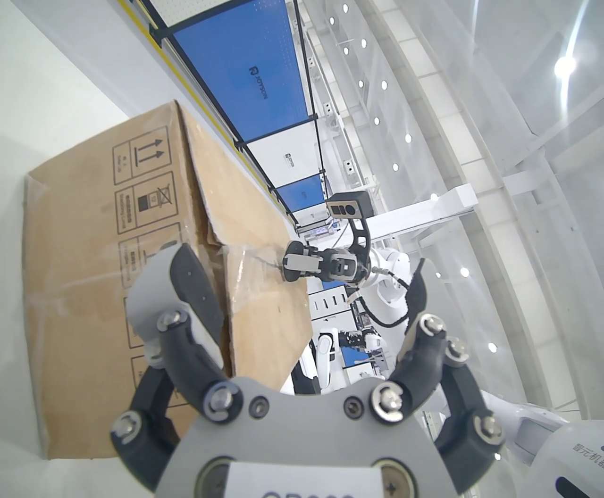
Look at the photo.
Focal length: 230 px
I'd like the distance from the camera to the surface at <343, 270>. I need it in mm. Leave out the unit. 342
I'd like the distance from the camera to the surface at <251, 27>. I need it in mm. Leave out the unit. 1742
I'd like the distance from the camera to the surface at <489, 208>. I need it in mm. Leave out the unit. 4895
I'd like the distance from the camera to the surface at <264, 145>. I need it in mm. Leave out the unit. 3063
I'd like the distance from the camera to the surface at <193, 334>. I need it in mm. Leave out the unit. 73
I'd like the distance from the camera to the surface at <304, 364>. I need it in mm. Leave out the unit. 2017
